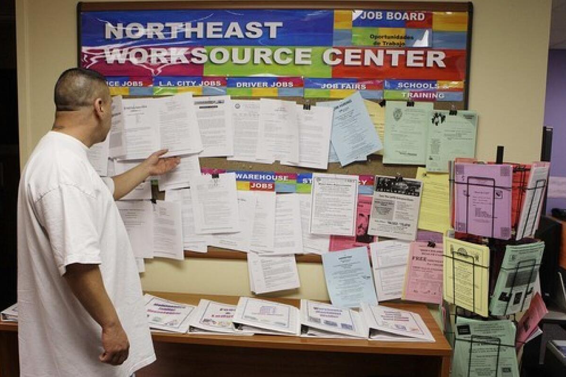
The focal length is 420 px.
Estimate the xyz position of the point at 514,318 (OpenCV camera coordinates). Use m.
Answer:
(0.86, 0.48, 1.58)

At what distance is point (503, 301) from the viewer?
4.48 feet

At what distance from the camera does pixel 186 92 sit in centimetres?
181

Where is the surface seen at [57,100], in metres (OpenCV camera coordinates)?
(-0.67, -0.26, 1.26)

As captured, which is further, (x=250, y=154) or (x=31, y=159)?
(x=250, y=154)

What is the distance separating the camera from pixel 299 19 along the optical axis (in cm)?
174

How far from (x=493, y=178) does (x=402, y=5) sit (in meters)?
0.81

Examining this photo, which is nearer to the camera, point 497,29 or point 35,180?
point 35,180

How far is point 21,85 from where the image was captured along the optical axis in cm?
190

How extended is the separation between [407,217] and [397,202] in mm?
73

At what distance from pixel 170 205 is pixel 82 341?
707 mm

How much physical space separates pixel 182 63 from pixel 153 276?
943 mm

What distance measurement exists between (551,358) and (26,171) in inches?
85.4

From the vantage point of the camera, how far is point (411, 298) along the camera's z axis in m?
1.76

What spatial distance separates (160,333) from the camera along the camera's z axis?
4.94 feet

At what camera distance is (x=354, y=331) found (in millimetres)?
1527

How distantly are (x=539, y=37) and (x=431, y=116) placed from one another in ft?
1.72

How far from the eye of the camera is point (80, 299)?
3.80ft

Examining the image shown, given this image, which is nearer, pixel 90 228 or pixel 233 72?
pixel 90 228

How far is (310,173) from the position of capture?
179 cm

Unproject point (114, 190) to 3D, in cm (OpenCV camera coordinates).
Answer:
(-67, 1, 169)
